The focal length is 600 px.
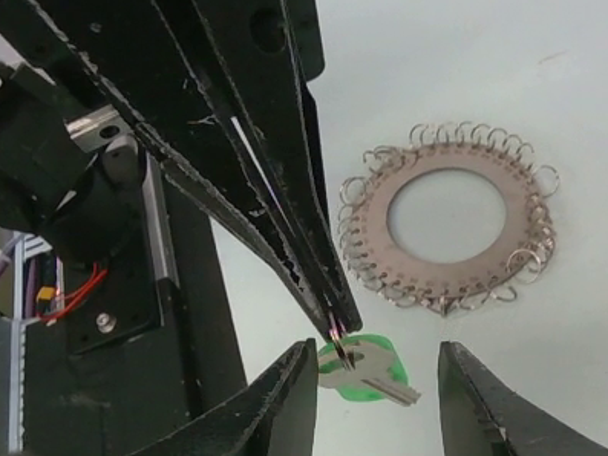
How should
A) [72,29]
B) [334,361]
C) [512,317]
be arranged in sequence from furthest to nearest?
[512,317]
[334,361]
[72,29]

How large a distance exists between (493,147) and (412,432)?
8.82 inches

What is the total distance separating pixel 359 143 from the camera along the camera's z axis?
0.50 metres

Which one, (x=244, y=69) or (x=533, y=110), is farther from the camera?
(x=533, y=110)

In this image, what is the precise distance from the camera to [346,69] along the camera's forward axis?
556 mm

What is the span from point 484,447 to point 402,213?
36.8 centimetres

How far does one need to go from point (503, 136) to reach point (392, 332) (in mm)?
183

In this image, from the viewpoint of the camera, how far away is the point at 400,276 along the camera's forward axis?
0.41 metres

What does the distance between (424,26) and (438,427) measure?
1.233 feet

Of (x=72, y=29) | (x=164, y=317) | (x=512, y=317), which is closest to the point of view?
(x=72, y=29)

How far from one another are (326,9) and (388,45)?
3.69 inches

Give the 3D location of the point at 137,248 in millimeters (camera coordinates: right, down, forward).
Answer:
(-128, 17, 487)

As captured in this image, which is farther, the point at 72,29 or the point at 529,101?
the point at 529,101

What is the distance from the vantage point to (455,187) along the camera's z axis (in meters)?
0.44

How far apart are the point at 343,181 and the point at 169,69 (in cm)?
34.8

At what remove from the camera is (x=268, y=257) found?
158 mm

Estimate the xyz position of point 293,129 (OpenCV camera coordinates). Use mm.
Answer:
(-2, -23, 143)

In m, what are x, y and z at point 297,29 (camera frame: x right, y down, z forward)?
(-0.001, -0.056, 0.178)

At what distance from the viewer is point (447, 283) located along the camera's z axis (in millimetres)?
391

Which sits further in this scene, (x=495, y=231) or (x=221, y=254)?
(x=221, y=254)

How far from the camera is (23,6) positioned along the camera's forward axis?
141 millimetres

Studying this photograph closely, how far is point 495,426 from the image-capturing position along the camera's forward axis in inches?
3.36

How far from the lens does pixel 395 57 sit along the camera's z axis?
1.794 ft
